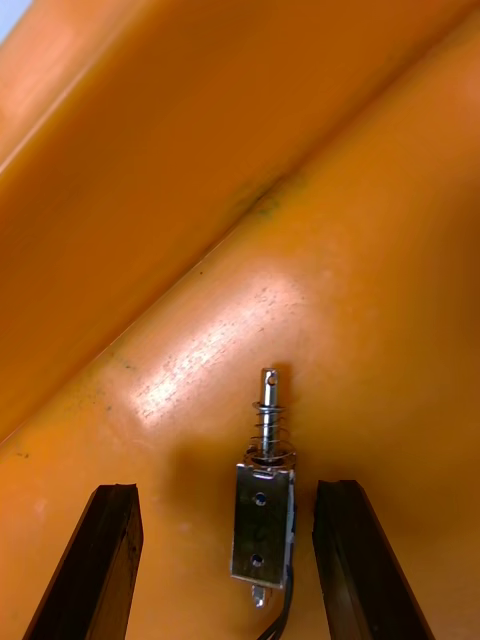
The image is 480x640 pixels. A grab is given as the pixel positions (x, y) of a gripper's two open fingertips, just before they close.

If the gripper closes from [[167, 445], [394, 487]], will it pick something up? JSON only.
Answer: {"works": true}

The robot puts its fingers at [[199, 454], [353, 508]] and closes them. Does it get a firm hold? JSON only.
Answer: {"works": true}

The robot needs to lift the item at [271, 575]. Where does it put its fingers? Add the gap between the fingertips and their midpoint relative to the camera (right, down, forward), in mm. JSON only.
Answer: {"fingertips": [[207, 456], [341, 483]], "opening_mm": 37, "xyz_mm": [11, 43, 106]}

